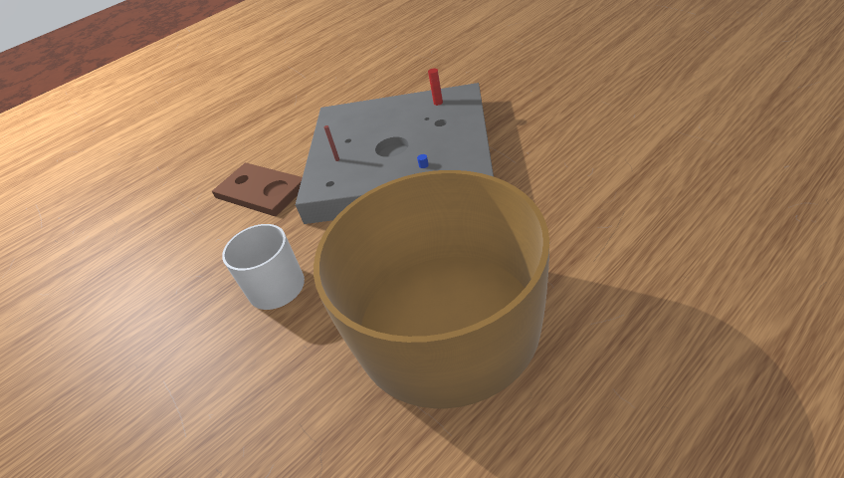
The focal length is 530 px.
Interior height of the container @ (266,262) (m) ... 0.040
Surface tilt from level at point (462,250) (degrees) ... 83
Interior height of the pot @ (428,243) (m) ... 0.073
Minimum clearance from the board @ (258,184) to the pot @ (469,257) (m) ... 0.135
